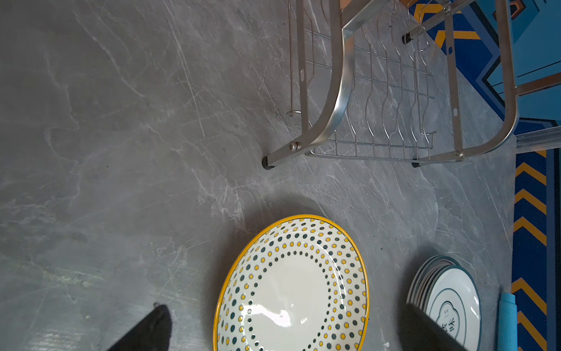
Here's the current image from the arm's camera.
estimated 3D distance, the point at x=503, y=307 to the point at x=105, y=262: 31 in.
the point at x=198, y=315 distance from the point at x=264, y=232: 4 in.
the point at x=103, y=314 camera range: 8 in.
depth reading for the point at x=264, y=232: 10 in.
camera-nearest of the point at x=198, y=315 and the point at x=463, y=285: The point at x=198, y=315.
the point at x=503, y=307 depth from viewpoint: 21 in.
the point at x=446, y=110 vs the point at x=105, y=262 depth delta: 12 in.
